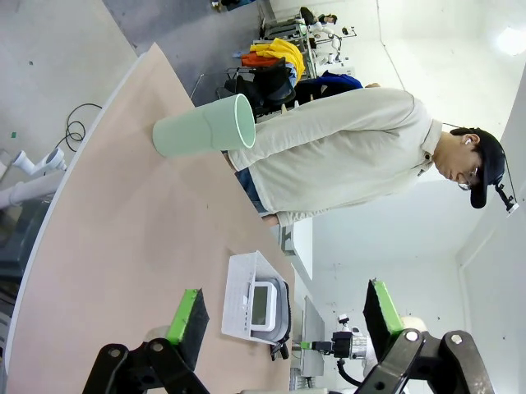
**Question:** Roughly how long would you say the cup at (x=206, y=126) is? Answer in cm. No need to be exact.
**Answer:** 17 cm

